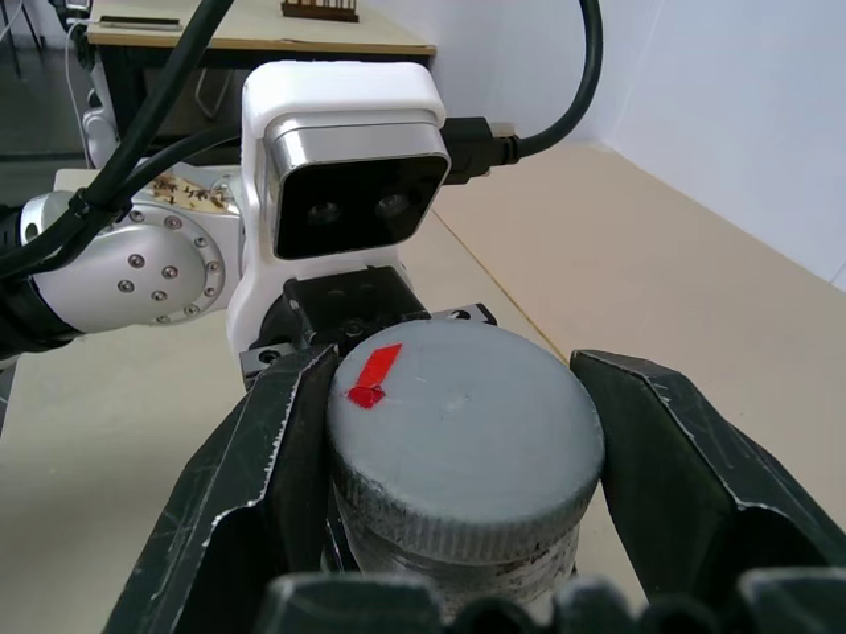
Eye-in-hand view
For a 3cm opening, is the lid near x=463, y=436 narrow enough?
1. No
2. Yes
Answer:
1
